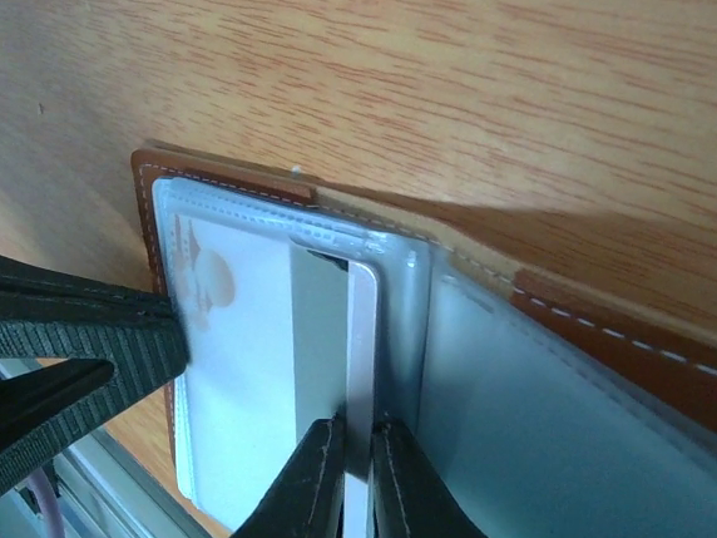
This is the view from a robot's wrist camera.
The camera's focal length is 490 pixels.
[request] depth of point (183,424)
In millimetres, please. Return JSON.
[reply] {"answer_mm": 133}
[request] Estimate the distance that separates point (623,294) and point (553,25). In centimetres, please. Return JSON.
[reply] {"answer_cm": 3.6}
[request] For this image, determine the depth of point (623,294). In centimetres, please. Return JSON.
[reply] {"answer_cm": 6.5}
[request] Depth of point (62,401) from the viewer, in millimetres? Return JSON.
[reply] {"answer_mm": 110}
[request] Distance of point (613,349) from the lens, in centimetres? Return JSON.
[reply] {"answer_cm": 6.8}
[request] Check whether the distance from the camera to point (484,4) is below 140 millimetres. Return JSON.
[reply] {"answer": true}
